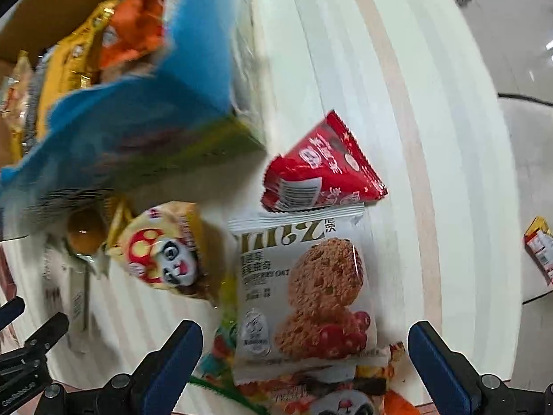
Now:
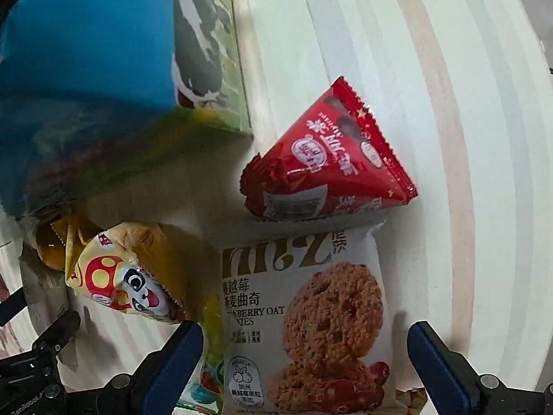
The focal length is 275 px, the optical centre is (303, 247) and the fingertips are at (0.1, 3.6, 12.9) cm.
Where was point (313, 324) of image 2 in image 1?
[311, 281]
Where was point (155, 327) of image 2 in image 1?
[173, 306]
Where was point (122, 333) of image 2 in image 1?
[137, 316]
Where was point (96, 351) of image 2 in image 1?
[101, 340]
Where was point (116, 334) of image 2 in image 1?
[130, 317]
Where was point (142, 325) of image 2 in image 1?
[157, 307]
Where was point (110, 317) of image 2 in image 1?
[127, 299]
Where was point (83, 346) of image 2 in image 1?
[90, 334]
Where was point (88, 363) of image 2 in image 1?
[94, 352]
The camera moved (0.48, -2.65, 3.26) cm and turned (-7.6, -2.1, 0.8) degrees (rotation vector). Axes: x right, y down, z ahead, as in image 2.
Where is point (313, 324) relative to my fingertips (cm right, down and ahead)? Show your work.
Match in image 1: (311, 281)
Lens distortion: small
Without the rotation = (311, 281) rotated by (7.6, 2.1, -0.8) degrees = (321, 244)
Parallax in y = 244 - 324 = -80 px
Pixels from centre = 244 - 247 = -3 px
Depth = (focal length * move down - pixels from centre * move ahead) / parallax = (275 * (-2.65) - (-3) * 3.26) / (-80) = (-728.75 - (-9.78)) / (-80) = -718.97 / (-80) = 9.0 cm
Right of the camera = (x - centre x) * depth / focal length = (313 - 303) * 9.0 / 275 = 0.3 cm
Down from the camera = (y - centre y) * depth / focal length = (324 - 247) * 9.0 / 275 = 2.5 cm
Offset = (right, down, depth) - fingertips = (0.3, 2.5, 9.0) - (0.1, 3.6, 12.9) = (0.2, -1.1, -3.9) cm
Between the fingers? no
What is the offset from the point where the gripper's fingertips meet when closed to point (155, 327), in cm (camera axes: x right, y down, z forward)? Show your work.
Match in image 1: (173, 306)
Lens distortion: too large to triangulate
Depth ~ 13.8 cm
Right of the camera ~ -8.6 cm
Down from the camera ~ 4.6 cm
Offset = (right, down, depth) - fingertips = (-8.6, 4.6, 13.8) - (0.1, 3.6, 12.9) = (-8.7, 1.0, 0.9) cm
Between the fingers? no
